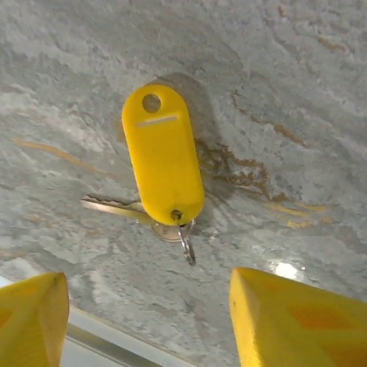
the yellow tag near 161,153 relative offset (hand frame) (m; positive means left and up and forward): -0.005, 0.025, 0.033
